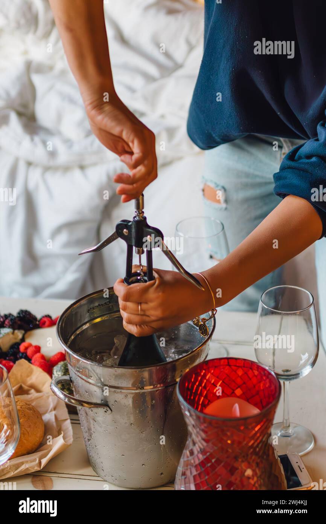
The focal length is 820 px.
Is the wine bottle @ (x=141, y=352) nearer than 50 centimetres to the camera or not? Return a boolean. False
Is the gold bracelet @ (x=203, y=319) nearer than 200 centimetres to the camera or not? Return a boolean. True
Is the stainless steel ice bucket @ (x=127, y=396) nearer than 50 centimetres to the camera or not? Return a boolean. False
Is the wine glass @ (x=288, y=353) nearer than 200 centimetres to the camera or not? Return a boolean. True
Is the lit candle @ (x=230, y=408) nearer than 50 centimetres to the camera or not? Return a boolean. False
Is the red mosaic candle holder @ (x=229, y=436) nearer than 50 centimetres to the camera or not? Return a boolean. False
